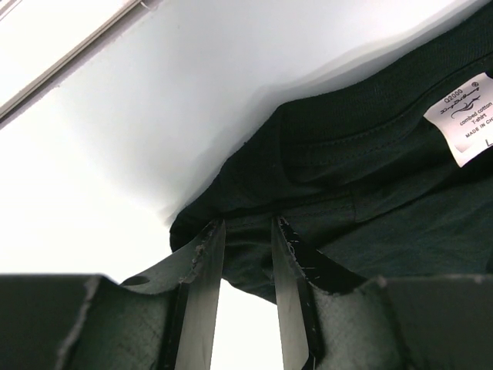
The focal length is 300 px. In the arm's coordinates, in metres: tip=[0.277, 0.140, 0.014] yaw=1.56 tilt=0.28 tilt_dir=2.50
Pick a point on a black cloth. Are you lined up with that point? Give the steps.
Black cloth: pixel (362, 175)
Spot straight below the gripper: (244, 220)
Gap right in the picture: about 0.057 m
Gap up in the picture: about 0.023 m
Picture right, in the arm's axes = (cos(yaw), sin(yaw)) = (cos(1.56), sin(1.56)) = (0.011, 1.000)
Picture up, in the arm's axes = (-sin(yaw), cos(yaw)) = (-1.000, 0.011)
Move = gap right * picture right + gap up * picture up = 0.057 * (0.011, 1.000) + 0.023 * (-1.000, 0.011) = (-0.022, 0.057) m
Target = tip + move = (0.277, 0.140) + (-0.022, 0.057) = (0.255, 0.197) m
Length of the move = sqrt((-0.022)^2 + 0.057^2) = 0.061 m
Lined up (within 0.02 m)? 0.061 >= 0.02, so no
